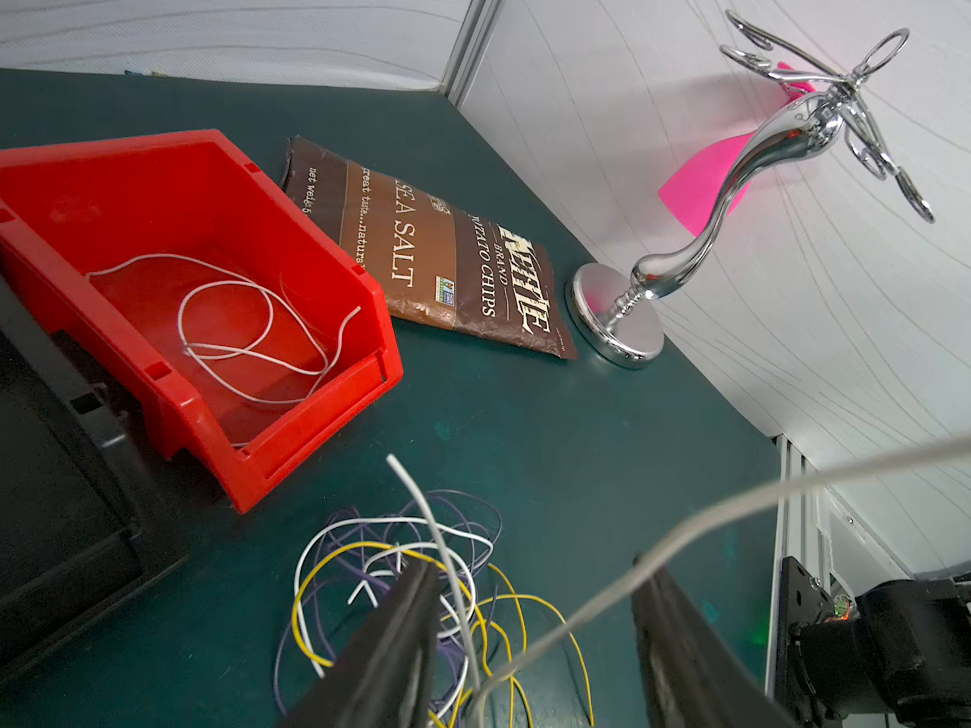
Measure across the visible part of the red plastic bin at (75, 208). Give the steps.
Actual size ≈ 12.6 cm
Opposite edges: (89, 352), (272, 182)
Size in pixels = √((272 - 89)² + (352 - 182)²) = 250 px
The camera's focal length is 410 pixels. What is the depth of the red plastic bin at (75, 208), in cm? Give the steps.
Depth = focal length × actual size / size in pixels = 410 × 12.6 / 250 = 20.7 cm
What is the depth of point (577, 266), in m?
0.567
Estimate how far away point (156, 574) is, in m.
0.170
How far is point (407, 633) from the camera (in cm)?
7.8
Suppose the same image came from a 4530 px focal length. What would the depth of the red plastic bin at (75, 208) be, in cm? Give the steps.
Depth = focal length × actual size / size in pixels = 4530 × 12.6 / 250 = 228.3 cm
